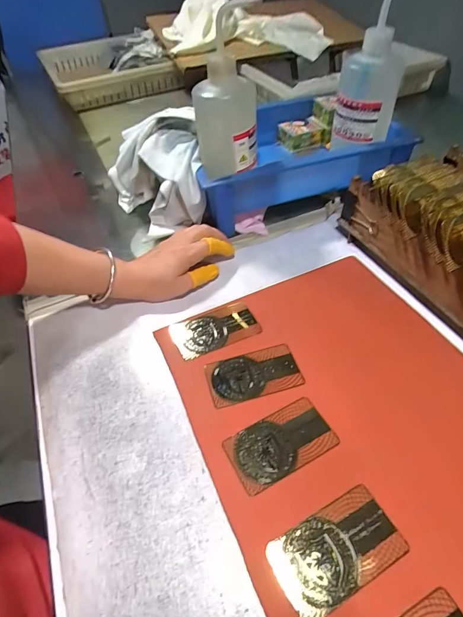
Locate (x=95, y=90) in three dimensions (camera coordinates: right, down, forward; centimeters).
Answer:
(-35.3, -56.5, 93.2)

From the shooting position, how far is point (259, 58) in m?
0.874

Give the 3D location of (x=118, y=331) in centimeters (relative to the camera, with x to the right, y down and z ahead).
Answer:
(-12.6, 2.6, 39.8)

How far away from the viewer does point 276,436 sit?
295 mm

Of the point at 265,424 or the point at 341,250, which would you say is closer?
the point at 265,424

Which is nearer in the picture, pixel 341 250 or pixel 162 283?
pixel 162 283

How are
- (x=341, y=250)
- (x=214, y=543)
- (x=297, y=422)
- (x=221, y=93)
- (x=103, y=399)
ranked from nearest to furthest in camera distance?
(x=214, y=543) < (x=297, y=422) < (x=103, y=399) < (x=221, y=93) < (x=341, y=250)

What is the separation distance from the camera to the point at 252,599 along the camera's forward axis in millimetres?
231

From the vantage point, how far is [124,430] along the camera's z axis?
315 mm

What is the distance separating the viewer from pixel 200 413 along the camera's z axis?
1.046ft

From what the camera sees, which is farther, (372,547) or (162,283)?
(162,283)

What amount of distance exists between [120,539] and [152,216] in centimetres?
40.7

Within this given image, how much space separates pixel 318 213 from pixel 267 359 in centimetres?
27.2

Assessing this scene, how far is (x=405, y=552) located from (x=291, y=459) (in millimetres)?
93

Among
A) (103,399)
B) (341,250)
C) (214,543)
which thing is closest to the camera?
(214,543)

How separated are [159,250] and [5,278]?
0.517ft

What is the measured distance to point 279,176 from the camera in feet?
1.489

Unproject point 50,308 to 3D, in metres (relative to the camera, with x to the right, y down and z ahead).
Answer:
(-0.217, 0.000, 0.427)

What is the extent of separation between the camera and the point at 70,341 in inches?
15.39

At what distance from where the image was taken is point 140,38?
1103 mm

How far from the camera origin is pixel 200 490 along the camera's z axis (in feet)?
0.913

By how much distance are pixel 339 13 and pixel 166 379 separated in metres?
0.907

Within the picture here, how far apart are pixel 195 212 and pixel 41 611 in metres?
0.433
